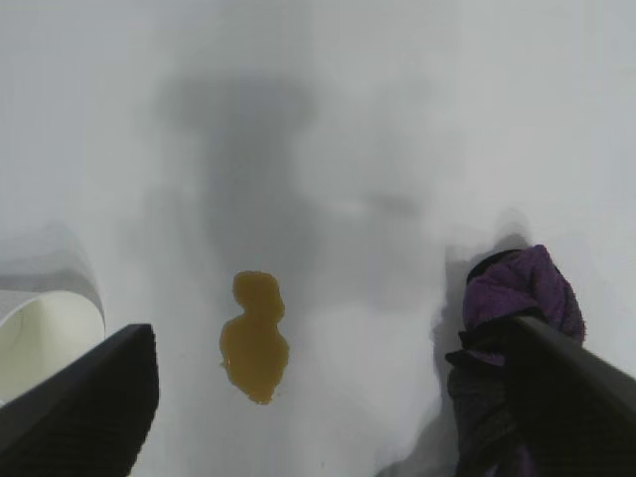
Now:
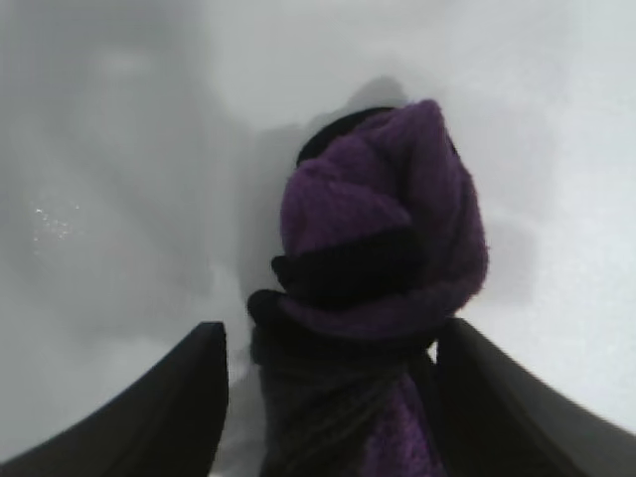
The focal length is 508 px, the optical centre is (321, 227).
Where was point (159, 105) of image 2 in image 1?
[387, 253]
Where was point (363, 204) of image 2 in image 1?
[510, 296]
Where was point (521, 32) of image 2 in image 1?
[592, 209]
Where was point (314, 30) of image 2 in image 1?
[473, 212]
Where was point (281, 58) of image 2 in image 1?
[455, 226]
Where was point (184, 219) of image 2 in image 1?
[399, 315]
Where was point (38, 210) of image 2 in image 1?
[317, 311]
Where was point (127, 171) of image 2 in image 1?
[368, 288]
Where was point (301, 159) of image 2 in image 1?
[471, 277]
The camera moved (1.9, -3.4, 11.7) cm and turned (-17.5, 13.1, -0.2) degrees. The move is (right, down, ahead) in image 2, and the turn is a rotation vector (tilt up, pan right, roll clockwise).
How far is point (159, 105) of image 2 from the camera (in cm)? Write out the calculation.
Same point in image 1: (387, 253)
Lens distortion: small
Corrected for the turn = (387, 253) rotated by (17.5, -13.1, 0.2) degrees = (270, 94)
Shift in x = 270 - 159 = 111 px
Pixels from centre = 270 - 321 = -51 px
Depth = (focal length * move right - pixels from centre * move ahead) / shift = (508 * 1.9 - (-51) * 11.7) / 111 = (965.2 - (-596.7)) / 111 = 1561.9 / 111 = 14.1 cm
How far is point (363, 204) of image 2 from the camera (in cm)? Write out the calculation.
Same point in image 1: (510, 296)
Lens distortion: small
Corrected for the turn = (510, 296) rotated by (17.5, -13.1, 0.2) degrees = (386, 140)
Shift in y = 140 - 204 = -64 px
Pixels from centre = 140 - 227 = -87 px
Depth = (focal length * move down - pixels from centre * move ahead) / shift = (508 * (-3.4) - (-87) * 11.7) / (-64) = (-1727.2 - (-1017.9)) / (-64) = -709.3 / (-64) = 11.1 cm
